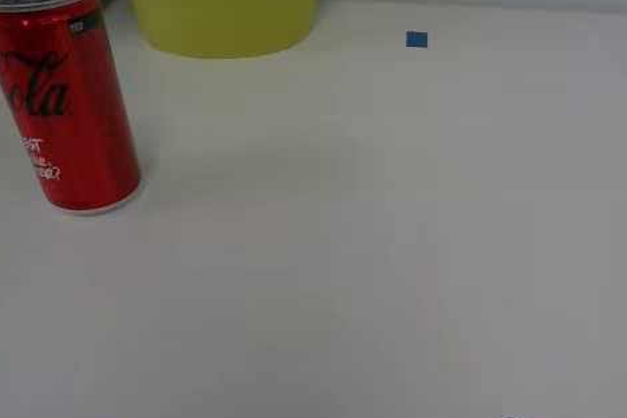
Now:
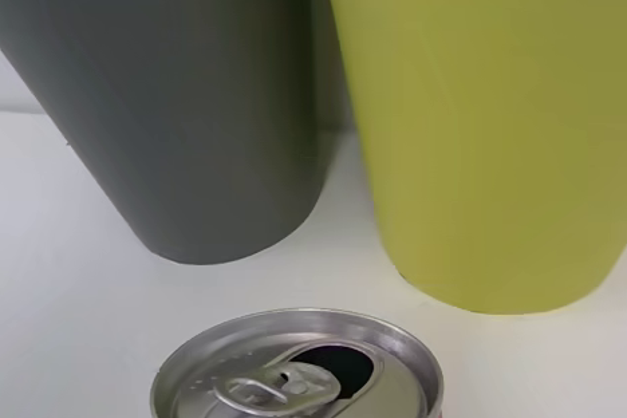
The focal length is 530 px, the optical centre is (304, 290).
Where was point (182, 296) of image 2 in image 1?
out of view
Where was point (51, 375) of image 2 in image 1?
out of view
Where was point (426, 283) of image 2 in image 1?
[168, 39]
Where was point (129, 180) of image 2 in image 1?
out of view
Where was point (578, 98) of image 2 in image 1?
out of view
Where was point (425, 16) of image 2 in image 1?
out of view
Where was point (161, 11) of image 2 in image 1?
out of view
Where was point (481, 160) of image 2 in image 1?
out of view
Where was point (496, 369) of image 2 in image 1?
[213, 78]
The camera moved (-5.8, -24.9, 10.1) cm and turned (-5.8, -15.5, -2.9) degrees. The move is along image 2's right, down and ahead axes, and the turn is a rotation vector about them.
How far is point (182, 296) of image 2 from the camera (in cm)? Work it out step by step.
Same point in image 1: out of view, so can't triangulate
Depth by eye ~ 36.1 cm
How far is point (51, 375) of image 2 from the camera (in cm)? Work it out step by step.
Same point in image 1: out of view, so can't triangulate
Depth by eye ~ 33.5 cm
